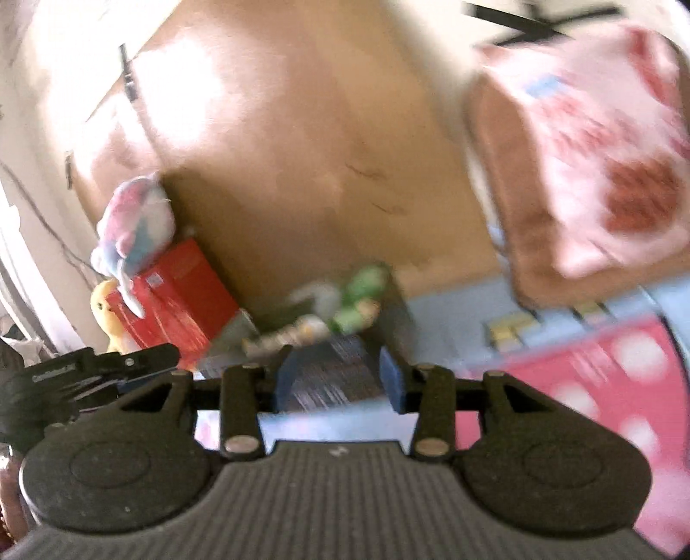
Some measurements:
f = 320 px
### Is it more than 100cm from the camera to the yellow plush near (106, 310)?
No

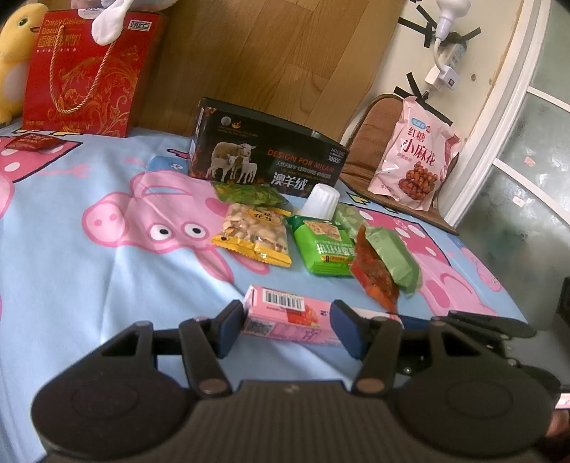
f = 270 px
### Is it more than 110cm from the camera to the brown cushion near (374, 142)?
No

